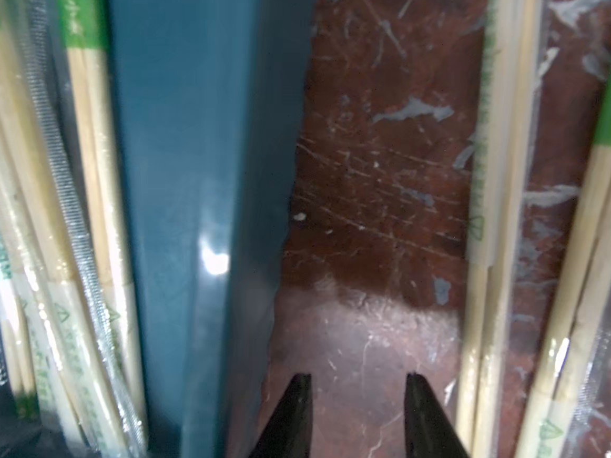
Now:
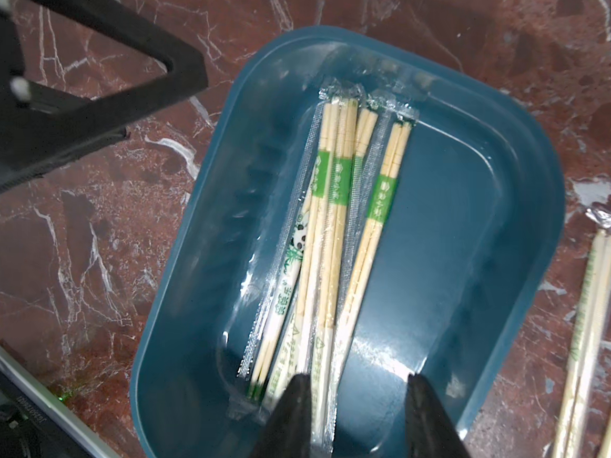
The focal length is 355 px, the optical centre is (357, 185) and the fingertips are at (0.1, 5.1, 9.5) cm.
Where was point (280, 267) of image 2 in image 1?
out of view
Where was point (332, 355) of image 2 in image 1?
[93, 325]
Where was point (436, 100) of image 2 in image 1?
out of view
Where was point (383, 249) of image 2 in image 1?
[128, 107]
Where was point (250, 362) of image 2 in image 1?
out of view
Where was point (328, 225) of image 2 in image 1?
out of view
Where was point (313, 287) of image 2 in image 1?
[12, 216]
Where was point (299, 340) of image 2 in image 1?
[31, 316]
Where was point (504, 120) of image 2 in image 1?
out of view
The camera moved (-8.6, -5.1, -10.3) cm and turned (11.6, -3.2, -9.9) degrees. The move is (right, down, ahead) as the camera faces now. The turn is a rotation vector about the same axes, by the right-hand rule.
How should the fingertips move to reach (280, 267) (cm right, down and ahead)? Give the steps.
Same point in image 1: out of view, so can't triangulate
Estimated depth ≈ 24.0 cm
Right of the camera ≈ -5.2 cm
Down from the camera ≈ 5.2 cm
From the fingertips = (right, down, depth) − fingertips = (-5.2, 5.2, 24.0) − (0.1, 5.1, 9.5) = (-5.3, 0.1, 14.5) cm
Between the fingers? no
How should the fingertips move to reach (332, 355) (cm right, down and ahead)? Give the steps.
Same point in image 1: (93, 325)
Lens distortion: small
Without the rotation = (93, 325) rotated by (-11.6, 3.2, 9.9) degrees = (73, 357)
Shift in x = 73 − 332 = -259 px
Pixels from centre = 73 − 357 = -284 px
Depth = (focal length × move right − pixels from centre × move ahead) ÷ shift = (355 × (-8.6) − (-284) × (-10.3)) ÷ (-259) = (-3053 − 2925.2) ÷ (-259) = -5978.2 ÷ (-259) = 23.1 cm
Right of the camera ≈ -1.6 cm
Down from the camera ≈ 10.3 cm
From the fingertips = (right, down, depth) − fingertips = (-1.6, 10.3, 23.1) − (0.1, 5.1, 9.5) = (-1.7, 5.2, 13.6) cm
Between the fingers? no
